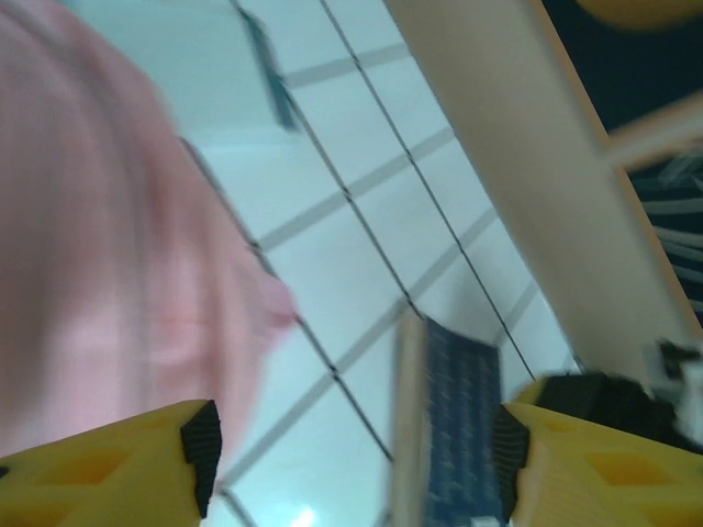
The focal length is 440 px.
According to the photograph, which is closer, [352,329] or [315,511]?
[315,511]

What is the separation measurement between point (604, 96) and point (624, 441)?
48.4cm

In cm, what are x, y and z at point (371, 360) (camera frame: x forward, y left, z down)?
(32.4, -1.7, 7.0)

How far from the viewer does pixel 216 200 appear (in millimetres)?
277

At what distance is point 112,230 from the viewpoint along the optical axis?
23.3 cm

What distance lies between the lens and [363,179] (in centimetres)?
36.7

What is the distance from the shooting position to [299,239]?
31.0 centimetres

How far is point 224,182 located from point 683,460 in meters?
0.268

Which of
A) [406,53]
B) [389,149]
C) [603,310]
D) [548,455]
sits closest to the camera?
[548,455]

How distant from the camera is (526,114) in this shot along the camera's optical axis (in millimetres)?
497

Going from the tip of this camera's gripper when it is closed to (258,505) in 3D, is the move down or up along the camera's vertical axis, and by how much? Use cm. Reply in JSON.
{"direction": "down", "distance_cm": 10.2}

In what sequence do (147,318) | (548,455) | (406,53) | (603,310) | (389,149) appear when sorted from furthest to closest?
(603,310) → (406,53) → (389,149) → (147,318) → (548,455)

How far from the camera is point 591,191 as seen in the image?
498 millimetres

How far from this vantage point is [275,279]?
0.949 feet

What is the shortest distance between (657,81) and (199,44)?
423 mm

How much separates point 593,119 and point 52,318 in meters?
0.515

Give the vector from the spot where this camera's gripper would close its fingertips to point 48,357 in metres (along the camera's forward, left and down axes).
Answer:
(0.108, 0.142, 0.009)

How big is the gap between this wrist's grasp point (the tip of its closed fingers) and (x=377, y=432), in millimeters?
233

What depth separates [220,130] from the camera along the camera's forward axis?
0.288 metres

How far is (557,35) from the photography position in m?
0.449

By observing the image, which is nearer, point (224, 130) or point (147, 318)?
point (147, 318)

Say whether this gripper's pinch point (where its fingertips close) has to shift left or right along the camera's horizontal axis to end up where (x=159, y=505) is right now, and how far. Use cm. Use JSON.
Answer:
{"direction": "left", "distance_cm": 3.1}

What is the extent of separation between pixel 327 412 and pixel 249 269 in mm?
108

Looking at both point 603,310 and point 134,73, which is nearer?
point 134,73

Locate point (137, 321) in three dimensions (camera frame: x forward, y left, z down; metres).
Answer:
(0.230, 0.113, 0.029)

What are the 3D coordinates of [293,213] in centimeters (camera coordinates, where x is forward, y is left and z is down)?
(31.3, 4.0, -3.8)

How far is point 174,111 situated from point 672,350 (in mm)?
389
